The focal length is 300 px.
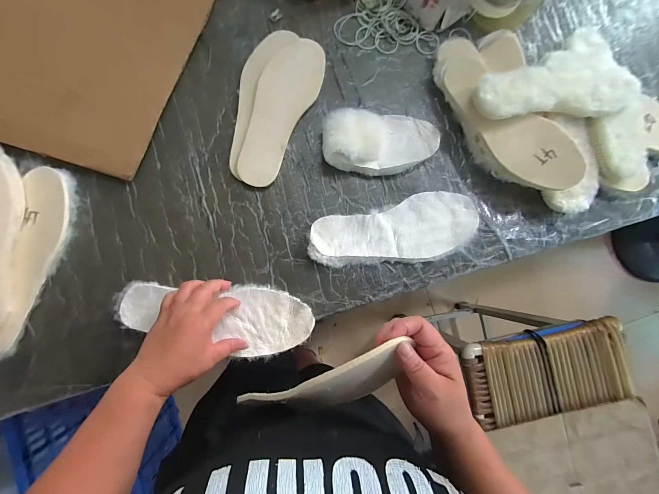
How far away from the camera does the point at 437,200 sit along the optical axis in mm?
468

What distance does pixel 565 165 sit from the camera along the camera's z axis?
42.5 centimetres

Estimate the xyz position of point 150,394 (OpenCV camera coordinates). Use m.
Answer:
(-0.189, 0.156, 0.316)

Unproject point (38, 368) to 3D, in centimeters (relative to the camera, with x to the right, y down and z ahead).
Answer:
(-40.1, 16.7, 41.1)

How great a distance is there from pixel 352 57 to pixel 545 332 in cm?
72.9

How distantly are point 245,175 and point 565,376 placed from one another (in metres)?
0.804

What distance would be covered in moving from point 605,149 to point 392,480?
1.811 feet

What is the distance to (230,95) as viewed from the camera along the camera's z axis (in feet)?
1.581

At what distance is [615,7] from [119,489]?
1007 millimetres

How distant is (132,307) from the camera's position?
41.4cm

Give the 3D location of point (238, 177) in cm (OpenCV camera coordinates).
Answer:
(-14.0, -10.7, 46.1)

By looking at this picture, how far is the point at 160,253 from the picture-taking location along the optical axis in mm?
445

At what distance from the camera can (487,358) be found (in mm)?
659

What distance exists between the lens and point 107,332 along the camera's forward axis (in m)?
0.423

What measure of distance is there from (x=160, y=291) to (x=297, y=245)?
207mm

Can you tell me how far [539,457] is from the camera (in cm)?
62.7

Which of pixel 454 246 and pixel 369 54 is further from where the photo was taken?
pixel 369 54

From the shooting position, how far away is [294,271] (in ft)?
1.506

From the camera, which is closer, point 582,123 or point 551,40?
point 582,123

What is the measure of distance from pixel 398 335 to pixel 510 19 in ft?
1.851
